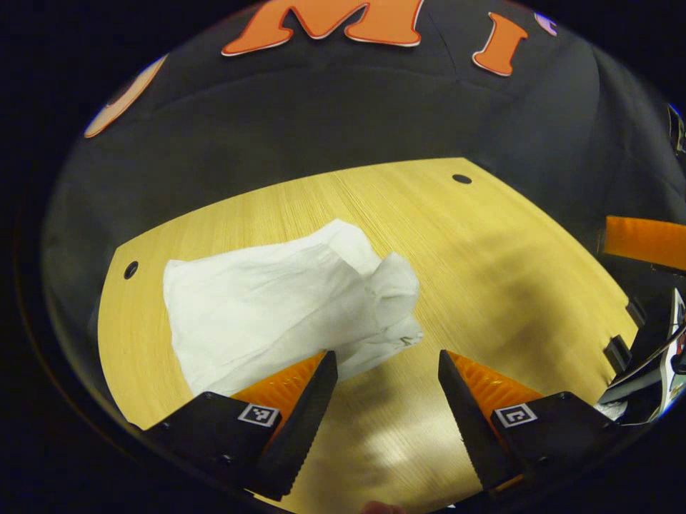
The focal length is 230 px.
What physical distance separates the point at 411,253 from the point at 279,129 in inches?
16.08

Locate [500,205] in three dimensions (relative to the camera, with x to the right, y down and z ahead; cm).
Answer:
(36.2, -14.1, 42.9)

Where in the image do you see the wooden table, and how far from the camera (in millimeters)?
(501, 286), 283 millimeters

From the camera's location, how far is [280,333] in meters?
0.24

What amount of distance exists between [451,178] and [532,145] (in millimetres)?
314

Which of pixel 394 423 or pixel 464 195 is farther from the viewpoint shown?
pixel 464 195

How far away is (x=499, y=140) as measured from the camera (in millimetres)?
494

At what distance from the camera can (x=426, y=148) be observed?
0.55m

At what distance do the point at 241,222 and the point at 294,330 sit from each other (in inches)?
11.27

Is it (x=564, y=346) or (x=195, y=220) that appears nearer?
(x=564, y=346)

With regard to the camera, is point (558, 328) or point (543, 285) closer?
point (558, 328)

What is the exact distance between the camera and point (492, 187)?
49.2cm

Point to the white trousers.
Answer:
[273, 307]

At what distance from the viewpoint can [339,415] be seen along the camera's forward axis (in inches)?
7.48

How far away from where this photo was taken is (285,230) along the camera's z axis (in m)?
0.39

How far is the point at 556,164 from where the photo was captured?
397 mm

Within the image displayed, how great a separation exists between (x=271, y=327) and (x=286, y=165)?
0.43 m

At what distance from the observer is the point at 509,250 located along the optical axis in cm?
33.3

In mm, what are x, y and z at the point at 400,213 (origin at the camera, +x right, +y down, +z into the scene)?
(104, -91, 405)
